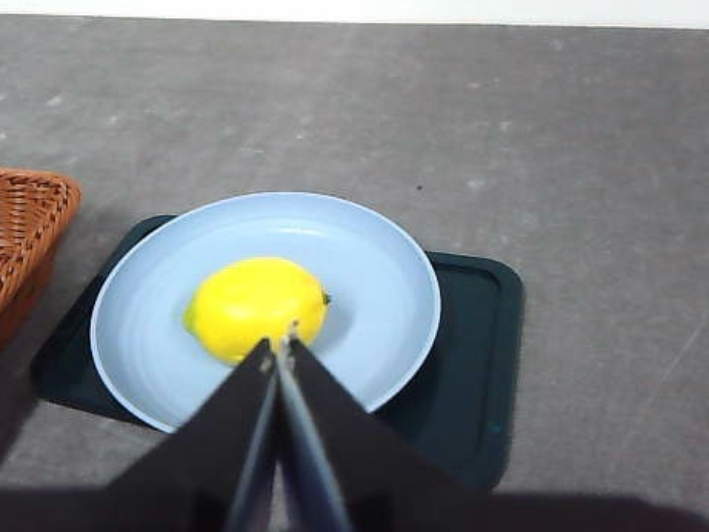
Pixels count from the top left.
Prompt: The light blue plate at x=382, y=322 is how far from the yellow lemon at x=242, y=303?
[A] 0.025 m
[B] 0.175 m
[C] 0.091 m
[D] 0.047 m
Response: C

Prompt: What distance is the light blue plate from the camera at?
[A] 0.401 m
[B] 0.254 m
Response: A

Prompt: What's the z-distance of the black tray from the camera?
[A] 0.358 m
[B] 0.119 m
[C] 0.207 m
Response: A

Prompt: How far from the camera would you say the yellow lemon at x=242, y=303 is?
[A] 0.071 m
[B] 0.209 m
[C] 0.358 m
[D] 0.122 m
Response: C

